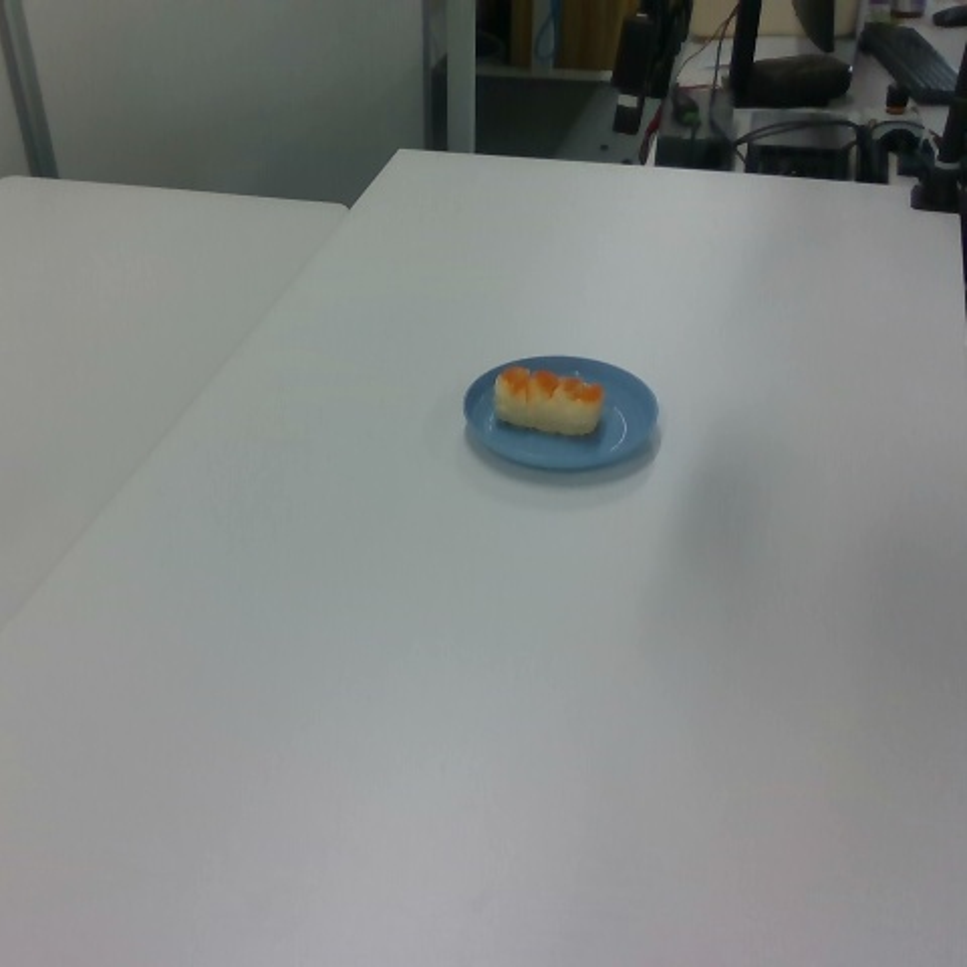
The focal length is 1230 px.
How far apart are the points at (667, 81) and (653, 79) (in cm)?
1.3
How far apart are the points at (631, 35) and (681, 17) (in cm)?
8.0
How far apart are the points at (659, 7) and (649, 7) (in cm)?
0.8
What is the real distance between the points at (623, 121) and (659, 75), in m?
0.098
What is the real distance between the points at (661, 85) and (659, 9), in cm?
12.2
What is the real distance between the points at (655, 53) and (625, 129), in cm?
6.5
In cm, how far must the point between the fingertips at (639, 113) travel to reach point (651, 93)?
4.4
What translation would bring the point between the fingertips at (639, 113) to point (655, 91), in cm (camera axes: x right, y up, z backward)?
2.2, 2.8, -2.6
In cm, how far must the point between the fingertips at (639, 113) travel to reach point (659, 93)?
4.4
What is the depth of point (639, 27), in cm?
98.7
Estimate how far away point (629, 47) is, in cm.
99.7
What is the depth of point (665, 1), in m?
1.005
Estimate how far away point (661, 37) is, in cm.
102.5
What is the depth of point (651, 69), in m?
1.025
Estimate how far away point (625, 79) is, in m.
1.013
